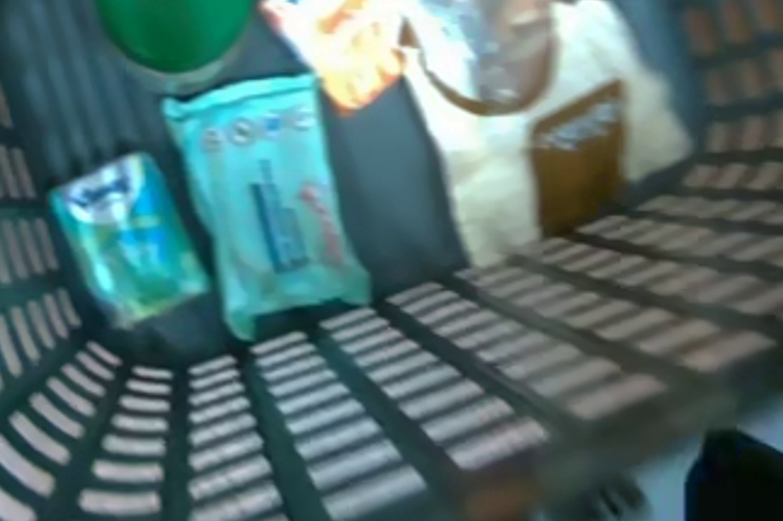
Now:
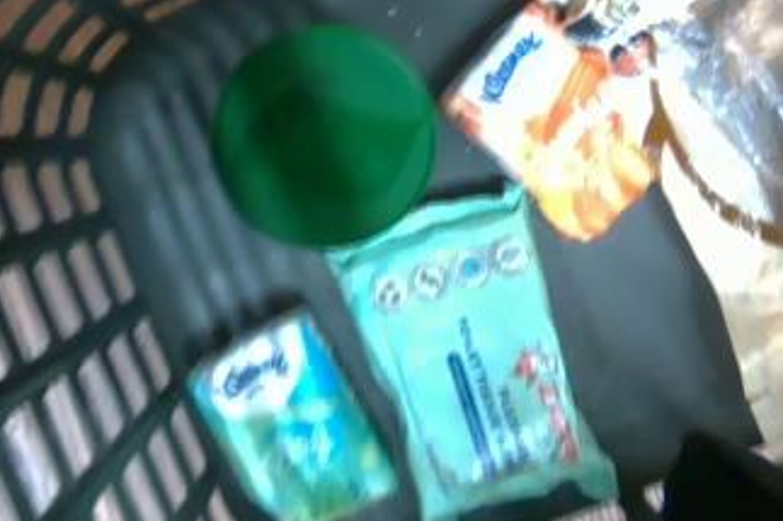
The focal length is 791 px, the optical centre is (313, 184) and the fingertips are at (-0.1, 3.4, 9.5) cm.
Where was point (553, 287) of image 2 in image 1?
[330, 141]
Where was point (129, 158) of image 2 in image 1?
[15, 35]
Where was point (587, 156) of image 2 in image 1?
[356, 47]
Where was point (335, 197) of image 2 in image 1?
[181, 54]
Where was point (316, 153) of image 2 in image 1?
[173, 14]
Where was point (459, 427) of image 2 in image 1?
[256, 235]
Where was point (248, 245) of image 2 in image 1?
[103, 105]
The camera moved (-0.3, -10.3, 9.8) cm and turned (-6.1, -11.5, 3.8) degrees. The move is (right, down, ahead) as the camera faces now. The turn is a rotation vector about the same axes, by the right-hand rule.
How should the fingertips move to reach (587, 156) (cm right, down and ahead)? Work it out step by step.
Match in image 1: (356, 47)
Lens distortion: small
Without the rotation = (356, 47) rotated by (6.1, 11.5, -3.8) degrees = (510, -56)
Shift in y = -56 - 156 = -212 px
Pixels from centre = -56 - 184 = -240 px
Depth = (focal length * move down - pixels from centre * move ahead) / shift = (791 * (-10.3) - (-240) * 9.8) / (-212) = (-8147.3 - (-2352)) / (-212) = -5795.3 / (-212) = 27.3 cm
Right of the camera = (x - centre x) * depth / focal length = (587 - 313) * 27.3 / 791 = 9.5 cm
Down from the camera = (y - centre y) * depth / focal length = (156 - 184) * 27.3 / 791 = -1.0 cm
From the fingertips = (right, down, depth) - fingertips = (9.5, -1.0, 27.3) - (-0.1, 3.4, 9.5) = (9.6, -4.4, 17.8) cm
Between the fingers? no
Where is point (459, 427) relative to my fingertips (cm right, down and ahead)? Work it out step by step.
Match in image 1: (256, 235)
Lens distortion: small
Without the rotation = (256, 235) rotated by (6.1, 11.5, -3.8) degrees = (416, 149)
Shift in y = 149 - 427 = -278 px
Pixels from centre = 149 - 184 = -35 px
Depth = (focal length * move down - pixels from centre * move ahead) / shift = (791 * (-10.3) - (-35) * 9.8) / (-278) = (-8147.3 - (-343)) / (-278) = -7804.3 / (-278) = 28.1 cm
Right of the camera = (x - centre x) * depth / focal length = (459 - 313) * 28.1 / 791 = 5.2 cm
Down from the camera = (y - centre y) * depth / focal length = (427 - 184) * 28.1 / 791 = 8.6 cm
From the fingertips = (right, down, depth) - fingertips = (5.2, 8.6, 28.1) - (-0.1, 3.4, 9.5) = (5.3, 5.2, 18.6) cm
Between the fingers? no
